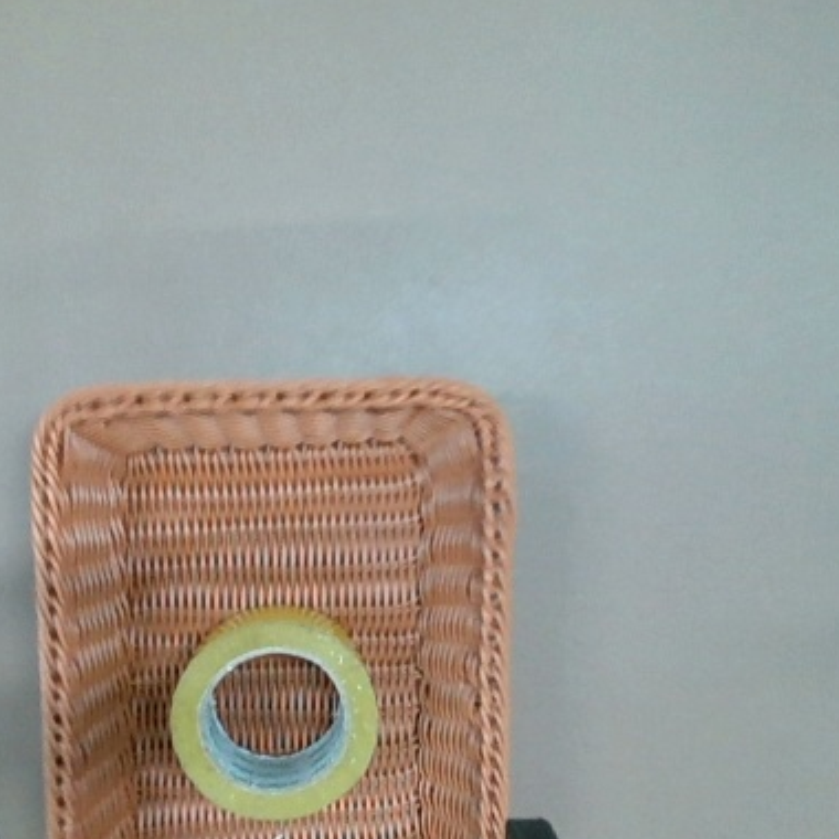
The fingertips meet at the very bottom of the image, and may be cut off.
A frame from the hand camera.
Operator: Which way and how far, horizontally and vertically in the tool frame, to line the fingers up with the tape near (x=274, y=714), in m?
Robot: Left 0.007 metres; down 0.089 metres.
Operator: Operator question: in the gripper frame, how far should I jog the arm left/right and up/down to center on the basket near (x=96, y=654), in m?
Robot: Left 0.104 metres; down 0.047 metres.
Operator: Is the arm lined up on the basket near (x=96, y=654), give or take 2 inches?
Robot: No.
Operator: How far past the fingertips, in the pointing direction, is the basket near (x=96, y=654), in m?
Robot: ~0.302 metres.
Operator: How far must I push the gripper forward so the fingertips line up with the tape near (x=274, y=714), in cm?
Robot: ~32.6 centimetres.
